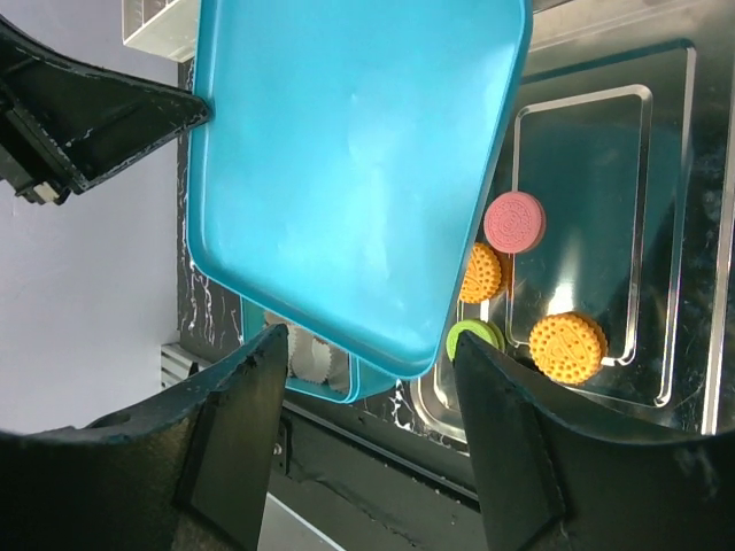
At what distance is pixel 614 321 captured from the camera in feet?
0.959

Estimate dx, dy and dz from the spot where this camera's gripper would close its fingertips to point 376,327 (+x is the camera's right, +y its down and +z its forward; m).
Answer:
(0.004, 0.005, 0.084)

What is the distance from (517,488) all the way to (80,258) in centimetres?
80.4

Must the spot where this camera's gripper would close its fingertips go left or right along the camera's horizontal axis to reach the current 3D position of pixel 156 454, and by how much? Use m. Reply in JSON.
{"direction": "left", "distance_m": 0.029}

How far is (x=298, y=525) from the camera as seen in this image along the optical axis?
1.798 feet

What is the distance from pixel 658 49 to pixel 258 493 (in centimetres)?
32.0

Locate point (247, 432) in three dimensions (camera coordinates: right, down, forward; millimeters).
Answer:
(-30, 36, 106)

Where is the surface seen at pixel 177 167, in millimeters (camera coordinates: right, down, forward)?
(-331, -193, 761)

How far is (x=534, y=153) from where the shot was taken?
32.5cm

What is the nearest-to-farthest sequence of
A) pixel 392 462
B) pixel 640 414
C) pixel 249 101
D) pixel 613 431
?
pixel 613 431, pixel 249 101, pixel 640 414, pixel 392 462

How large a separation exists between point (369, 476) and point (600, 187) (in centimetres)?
34.6

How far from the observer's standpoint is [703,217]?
0.842 feet

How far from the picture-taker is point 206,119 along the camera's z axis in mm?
264

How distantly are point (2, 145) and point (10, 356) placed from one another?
60.7cm

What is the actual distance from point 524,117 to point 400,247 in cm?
18.5

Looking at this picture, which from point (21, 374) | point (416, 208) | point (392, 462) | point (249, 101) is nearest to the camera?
point (416, 208)

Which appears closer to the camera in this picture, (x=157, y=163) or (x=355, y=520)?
(x=355, y=520)

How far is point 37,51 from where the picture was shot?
0.705 ft

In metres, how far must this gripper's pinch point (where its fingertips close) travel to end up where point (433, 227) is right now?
0.073

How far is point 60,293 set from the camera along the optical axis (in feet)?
2.294

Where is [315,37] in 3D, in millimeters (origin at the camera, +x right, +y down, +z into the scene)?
(-27, -116, 214)

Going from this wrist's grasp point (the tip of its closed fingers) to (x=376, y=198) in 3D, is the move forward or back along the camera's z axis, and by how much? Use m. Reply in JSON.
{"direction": "forward", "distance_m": 0.065}

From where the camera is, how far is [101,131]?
23.9 centimetres

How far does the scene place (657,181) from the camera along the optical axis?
0.272 m

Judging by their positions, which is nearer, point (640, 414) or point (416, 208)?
point (416, 208)

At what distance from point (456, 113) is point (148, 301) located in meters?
0.762

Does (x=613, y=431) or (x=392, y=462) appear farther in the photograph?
(x=392, y=462)
